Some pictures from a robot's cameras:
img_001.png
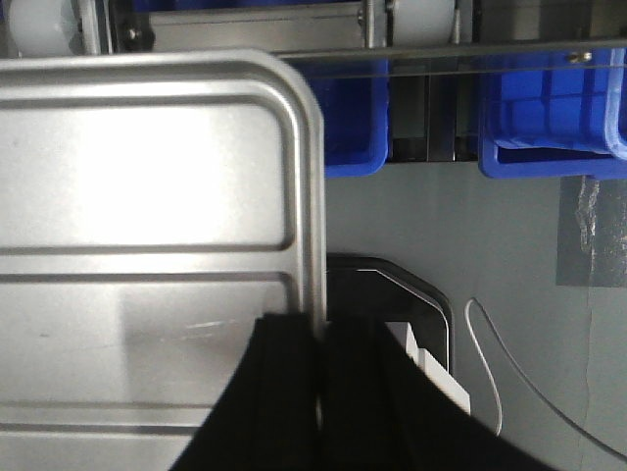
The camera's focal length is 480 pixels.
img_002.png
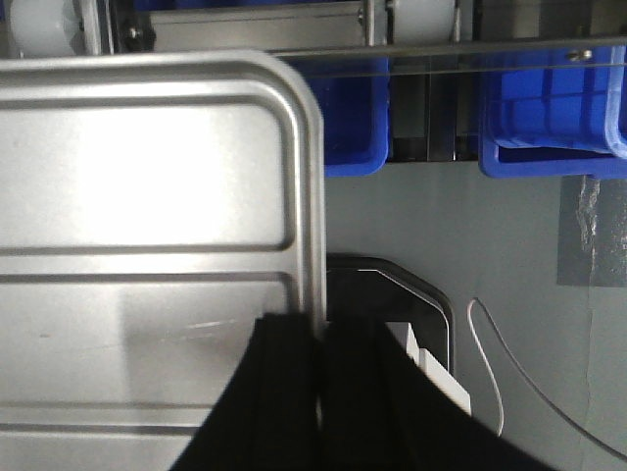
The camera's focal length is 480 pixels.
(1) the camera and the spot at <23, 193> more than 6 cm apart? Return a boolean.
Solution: true
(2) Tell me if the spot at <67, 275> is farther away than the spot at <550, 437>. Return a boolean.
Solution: false
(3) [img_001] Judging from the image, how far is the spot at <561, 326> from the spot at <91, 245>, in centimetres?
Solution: Straight line: 90.5 cm.
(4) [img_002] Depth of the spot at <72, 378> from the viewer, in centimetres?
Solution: Close to 15.2 cm.
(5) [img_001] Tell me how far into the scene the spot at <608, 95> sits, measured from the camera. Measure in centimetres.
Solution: Maybe 38.6 cm.
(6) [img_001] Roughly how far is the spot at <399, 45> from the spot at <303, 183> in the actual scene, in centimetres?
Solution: Straight line: 11.8 cm.
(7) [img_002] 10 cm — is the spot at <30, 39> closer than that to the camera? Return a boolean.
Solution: false
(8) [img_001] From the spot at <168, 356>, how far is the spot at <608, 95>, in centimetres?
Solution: That's roughly 39.2 cm.
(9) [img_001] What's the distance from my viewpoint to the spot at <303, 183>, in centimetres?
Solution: Looks like 13.0 cm.
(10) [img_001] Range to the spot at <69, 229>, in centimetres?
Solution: The camera is 14.3 cm from the spot at <69, 229>.
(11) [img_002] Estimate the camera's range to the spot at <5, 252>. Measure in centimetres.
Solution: 14.5 cm or so.
